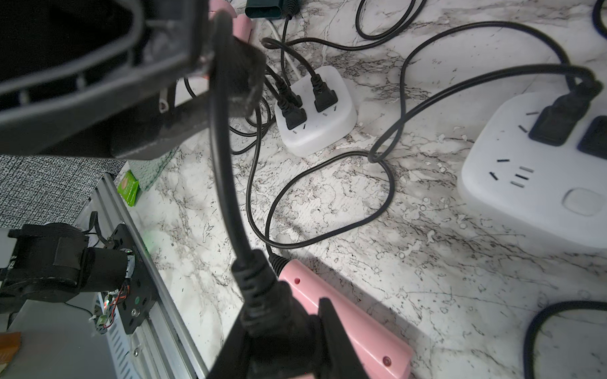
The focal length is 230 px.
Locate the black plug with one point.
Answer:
[273,304]

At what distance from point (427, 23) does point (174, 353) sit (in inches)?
20.40

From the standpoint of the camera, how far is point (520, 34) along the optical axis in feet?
0.787

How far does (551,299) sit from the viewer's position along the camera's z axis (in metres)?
0.173

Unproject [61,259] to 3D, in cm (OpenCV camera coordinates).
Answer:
(-31.9, 8.7, 27.7)

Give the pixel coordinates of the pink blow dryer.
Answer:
[346, 325]

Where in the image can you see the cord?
(224,172)

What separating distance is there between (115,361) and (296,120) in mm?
435

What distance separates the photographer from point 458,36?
26.7 centimetres

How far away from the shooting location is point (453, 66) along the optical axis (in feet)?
0.847

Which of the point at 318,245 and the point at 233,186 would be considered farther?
the point at 318,245

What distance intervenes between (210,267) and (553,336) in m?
0.338

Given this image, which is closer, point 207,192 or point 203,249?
point 203,249

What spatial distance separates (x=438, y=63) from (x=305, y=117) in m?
0.162

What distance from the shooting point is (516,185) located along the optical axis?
0.177 metres

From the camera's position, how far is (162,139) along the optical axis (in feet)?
0.274

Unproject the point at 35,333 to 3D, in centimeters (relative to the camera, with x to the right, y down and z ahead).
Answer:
(-58.9, 29.7, 46.2)

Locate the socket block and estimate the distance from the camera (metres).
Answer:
[499,206], 0.178 metres

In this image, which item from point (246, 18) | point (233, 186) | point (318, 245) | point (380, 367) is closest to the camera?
point (233, 186)

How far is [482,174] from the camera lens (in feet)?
0.614

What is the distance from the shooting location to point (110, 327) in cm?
36.3
